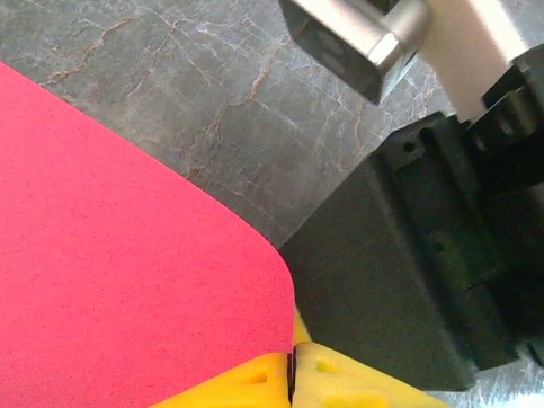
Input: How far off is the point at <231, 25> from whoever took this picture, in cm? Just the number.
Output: 19.9
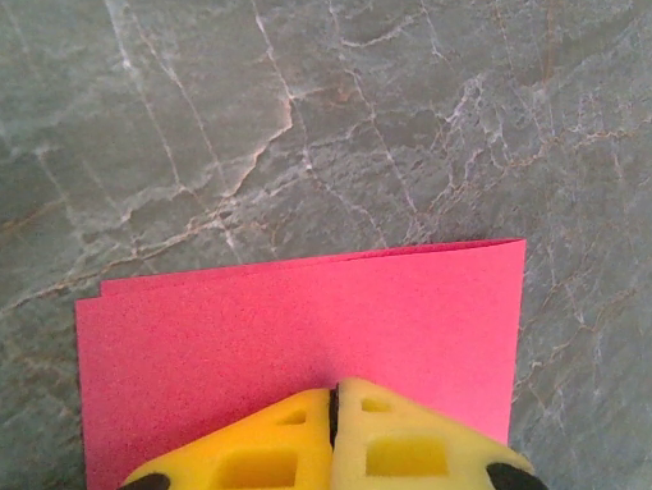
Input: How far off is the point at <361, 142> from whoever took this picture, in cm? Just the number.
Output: 9.2
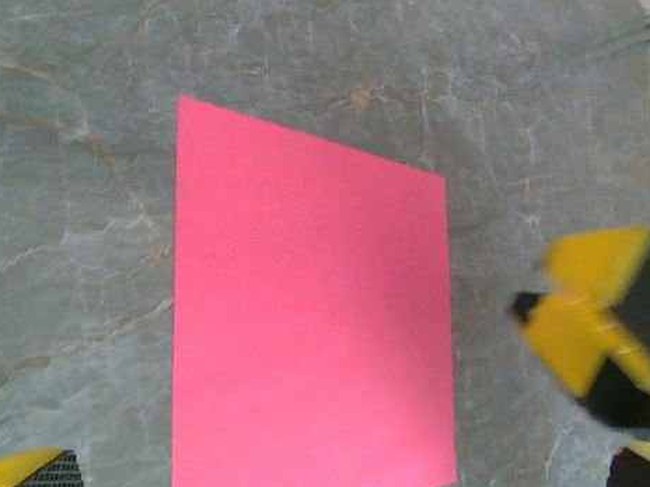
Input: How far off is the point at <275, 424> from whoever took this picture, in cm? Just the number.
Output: 24.1
